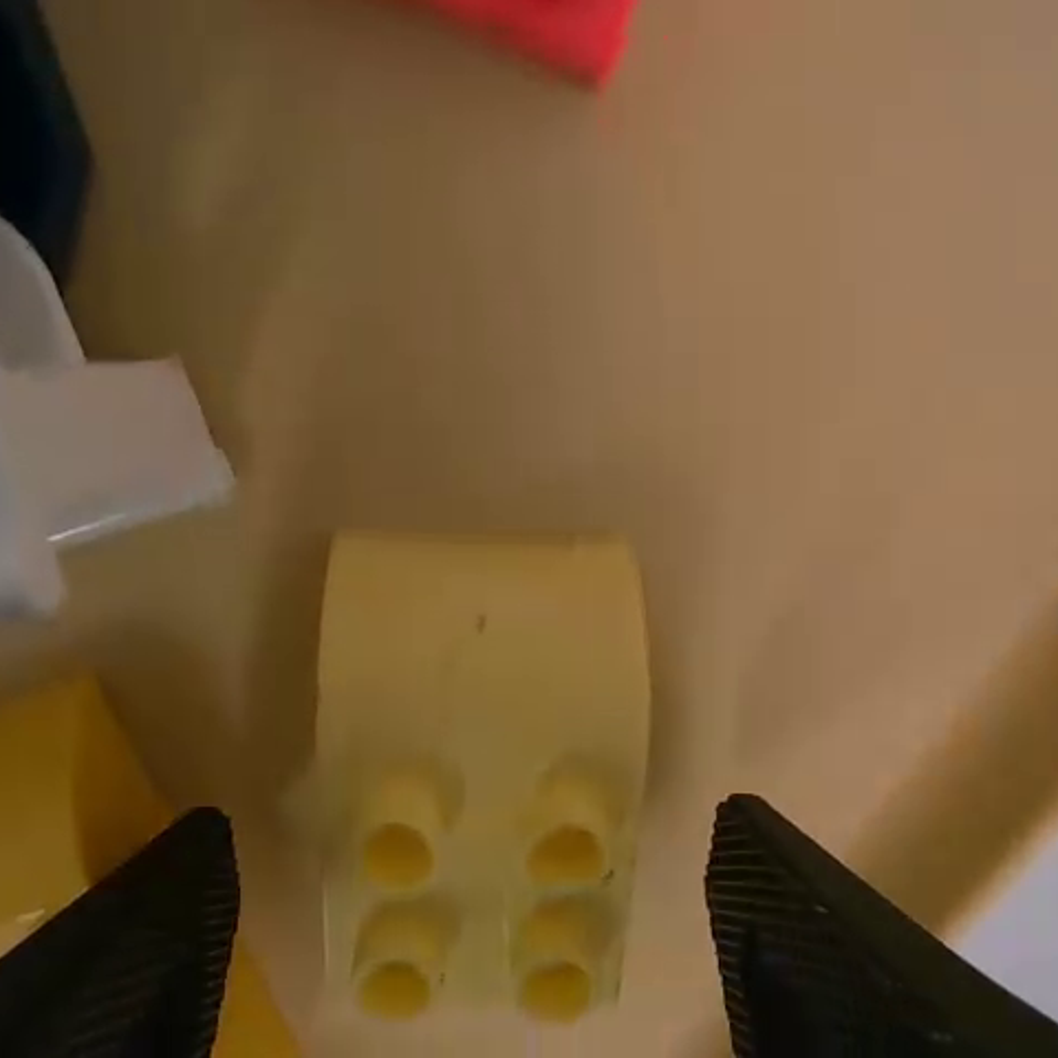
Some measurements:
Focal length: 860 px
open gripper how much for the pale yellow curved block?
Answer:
Somewhere near 33mm.
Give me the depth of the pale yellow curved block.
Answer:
82mm or so.
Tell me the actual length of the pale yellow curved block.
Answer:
My estimate is 49mm.
